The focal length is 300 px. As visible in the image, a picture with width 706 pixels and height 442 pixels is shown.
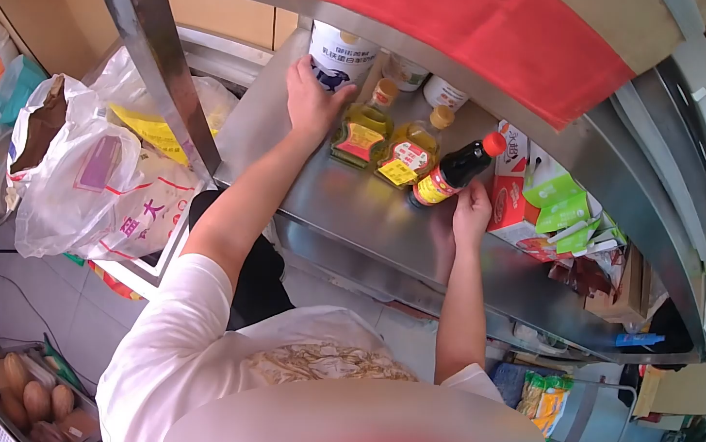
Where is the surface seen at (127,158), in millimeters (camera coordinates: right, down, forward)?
(-404, -114, 417)

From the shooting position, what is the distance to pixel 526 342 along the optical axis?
3.520 feet

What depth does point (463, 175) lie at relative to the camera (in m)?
0.45

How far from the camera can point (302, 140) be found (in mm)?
462

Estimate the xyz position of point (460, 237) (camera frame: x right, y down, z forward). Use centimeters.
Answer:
(20.3, 3.0, 53.6)

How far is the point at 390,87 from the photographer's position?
1.154 ft

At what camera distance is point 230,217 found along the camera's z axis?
373mm

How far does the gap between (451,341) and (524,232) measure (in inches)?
10.35

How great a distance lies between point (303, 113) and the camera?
1.563 ft

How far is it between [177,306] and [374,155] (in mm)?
425

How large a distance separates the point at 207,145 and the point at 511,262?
0.71 m

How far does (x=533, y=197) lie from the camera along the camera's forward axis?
0.50 metres

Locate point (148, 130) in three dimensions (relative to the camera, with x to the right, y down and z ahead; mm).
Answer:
(-438, -197, 513)

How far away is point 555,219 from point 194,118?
0.61 metres

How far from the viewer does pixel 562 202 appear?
0.47 m

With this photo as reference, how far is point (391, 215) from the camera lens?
621 millimetres
